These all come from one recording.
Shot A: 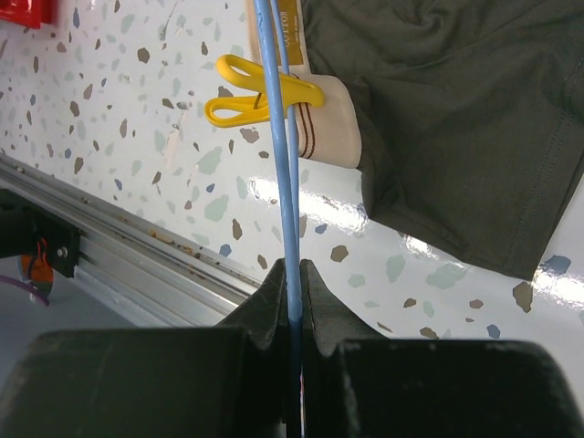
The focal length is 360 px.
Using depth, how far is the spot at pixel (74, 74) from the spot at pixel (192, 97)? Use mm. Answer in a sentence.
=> The Euclidean distance from the spot at pixel (74, 74) to the spot at pixel (192, 97) measures 195 mm.
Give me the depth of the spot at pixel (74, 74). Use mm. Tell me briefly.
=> The depth of the spot at pixel (74, 74) is 420 mm.
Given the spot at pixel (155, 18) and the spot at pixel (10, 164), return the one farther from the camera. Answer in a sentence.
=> Looking at the spot at pixel (155, 18) and the spot at pixel (10, 164), the one further back is the spot at pixel (10, 164).
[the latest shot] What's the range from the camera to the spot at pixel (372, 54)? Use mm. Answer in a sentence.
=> From where the picture was taken, the spot at pixel (372, 54) is about 244 mm away.
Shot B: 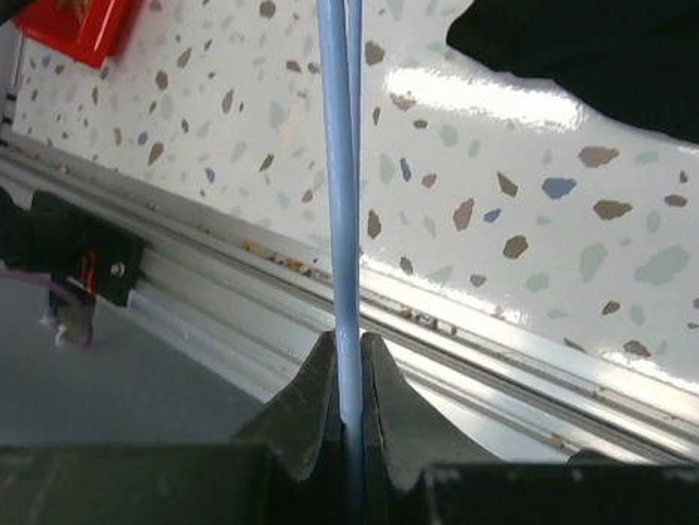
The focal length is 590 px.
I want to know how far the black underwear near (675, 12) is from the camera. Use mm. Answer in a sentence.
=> From the lens, the black underwear near (675, 12) is about 295 mm away.
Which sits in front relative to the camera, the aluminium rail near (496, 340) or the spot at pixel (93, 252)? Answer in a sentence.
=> From the camera's viewpoint, the closer of the aluminium rail near (496, 340) and the spot at pixel (93, 252) is the aluminium rail near (496, 340).
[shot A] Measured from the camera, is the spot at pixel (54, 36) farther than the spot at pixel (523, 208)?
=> yes
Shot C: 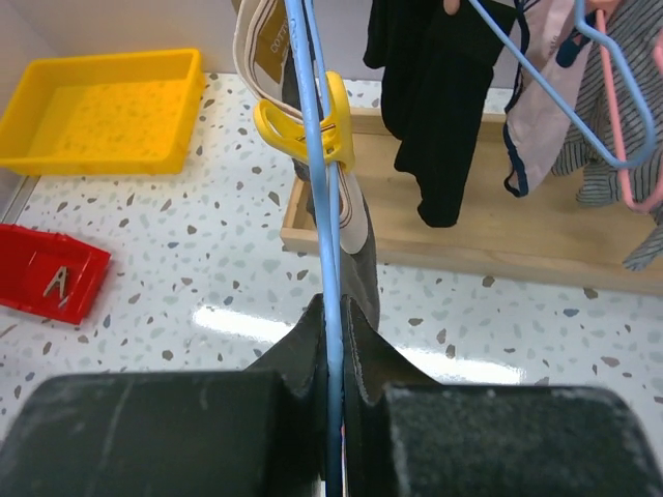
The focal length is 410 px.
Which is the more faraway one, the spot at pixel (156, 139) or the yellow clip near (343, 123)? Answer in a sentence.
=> Given the spot at pixel (156, 139) and the yellow clip near (343, 123), the farther one from the lens is the spot at pixel (156, 139).
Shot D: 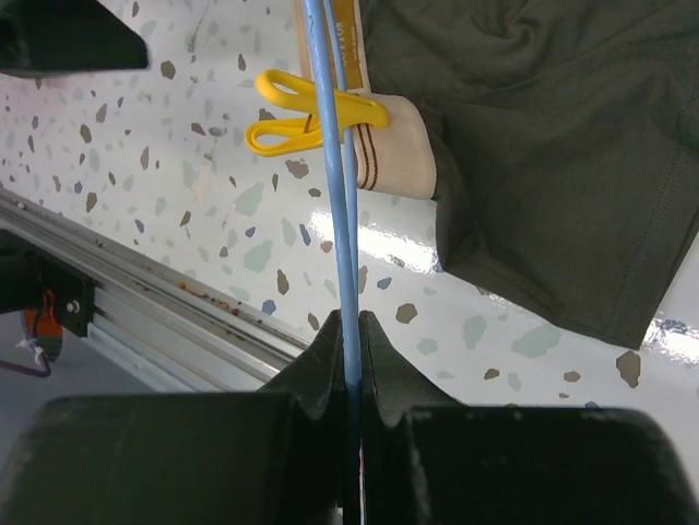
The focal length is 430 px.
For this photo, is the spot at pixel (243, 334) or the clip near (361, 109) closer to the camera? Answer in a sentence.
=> Between the spot at pixel (243, 334) and the clip near (361, 109), the one that comes first in depth is the clip near (361, 109).
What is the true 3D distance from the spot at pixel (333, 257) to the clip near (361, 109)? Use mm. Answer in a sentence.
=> Measured in 3D, the distance from the spot at pixel (333, 257) to the clip near (361, 109) is 145 mm.
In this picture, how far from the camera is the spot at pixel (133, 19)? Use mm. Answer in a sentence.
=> The camera depth at the spot at pixel (133, 19) is 366 mm.
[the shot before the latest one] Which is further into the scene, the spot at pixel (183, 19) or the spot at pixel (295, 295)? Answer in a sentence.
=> Comparing the spot at pixel (295, 295) and the spot at pixel (183, 19), the more distant object is the spot at pixel (183, 19).
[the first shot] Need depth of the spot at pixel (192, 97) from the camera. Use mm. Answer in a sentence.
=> The camera is separated from the spot at pixel (192, 97) by 336 mm.
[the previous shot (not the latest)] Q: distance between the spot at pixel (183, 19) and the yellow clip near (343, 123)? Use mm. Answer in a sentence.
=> The real-world distance between the spot at pixel (183, 19) and the yellow clip near (343, 123) is approximately 700 mm.
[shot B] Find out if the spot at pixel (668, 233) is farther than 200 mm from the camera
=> yes
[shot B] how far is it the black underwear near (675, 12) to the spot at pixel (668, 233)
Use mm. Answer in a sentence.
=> The distance of the black underwear near (675, 12) from the spot at pixel (668, 233) is about 112 mm.
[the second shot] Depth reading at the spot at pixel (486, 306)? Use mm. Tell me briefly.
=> The depth of the spot at pixel (486, 306) is 357 mm.
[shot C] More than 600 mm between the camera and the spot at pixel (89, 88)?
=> yes
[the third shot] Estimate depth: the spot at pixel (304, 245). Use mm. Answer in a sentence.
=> The spot at pixel (304, 245) has a depth from the camera of 597 mm.
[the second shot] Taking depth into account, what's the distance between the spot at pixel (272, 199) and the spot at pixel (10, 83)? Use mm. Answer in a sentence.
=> From the spot at pixel (272, 199) to the spot at pixel (10, 83) it is 510 mm.
